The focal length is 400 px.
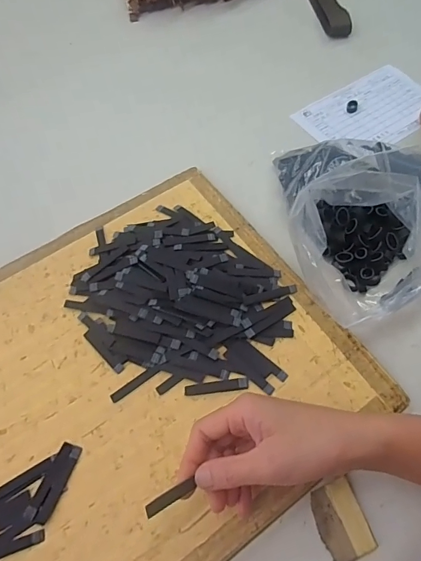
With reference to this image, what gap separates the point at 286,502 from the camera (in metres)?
0.345

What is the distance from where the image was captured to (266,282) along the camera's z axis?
17.11 inches

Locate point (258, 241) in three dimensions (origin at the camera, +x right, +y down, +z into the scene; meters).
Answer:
(0.059, -0.048, 0.470)

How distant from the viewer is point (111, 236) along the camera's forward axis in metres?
0.505

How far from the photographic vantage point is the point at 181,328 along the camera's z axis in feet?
1.382

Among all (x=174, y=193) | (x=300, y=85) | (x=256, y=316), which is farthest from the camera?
(x=300, y=85)

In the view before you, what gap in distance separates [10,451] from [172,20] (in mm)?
753

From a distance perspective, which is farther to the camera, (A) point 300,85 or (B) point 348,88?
(A) point 300,85

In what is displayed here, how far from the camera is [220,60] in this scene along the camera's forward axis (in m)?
0.693

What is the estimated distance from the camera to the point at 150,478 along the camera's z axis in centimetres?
37.4

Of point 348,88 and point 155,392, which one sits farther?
point 348,88

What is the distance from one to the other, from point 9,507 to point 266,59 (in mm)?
722

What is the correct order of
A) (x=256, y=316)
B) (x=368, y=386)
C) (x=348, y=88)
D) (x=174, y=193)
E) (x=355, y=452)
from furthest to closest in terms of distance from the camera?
1. (x=348, y=88)
2. (x=174, y=193)
3. (x=256, y=316)
4. (x=368, y=386)
5. (x=355, y=452)

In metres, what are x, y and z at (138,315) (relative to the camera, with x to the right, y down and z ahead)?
(-0.073, 0.035, 0.434)

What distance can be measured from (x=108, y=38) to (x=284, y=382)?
2.355ft

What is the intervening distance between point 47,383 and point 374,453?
31.5 cm

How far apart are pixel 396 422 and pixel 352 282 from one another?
0.171m

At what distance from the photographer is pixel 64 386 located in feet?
1.400

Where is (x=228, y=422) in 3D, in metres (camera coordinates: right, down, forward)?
(0.016, 0.108, 0.319)

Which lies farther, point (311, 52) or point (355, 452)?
point (311, 52)

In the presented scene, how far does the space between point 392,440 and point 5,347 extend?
391mm

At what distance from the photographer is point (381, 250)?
1.422 feet

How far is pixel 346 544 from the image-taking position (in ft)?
1.084
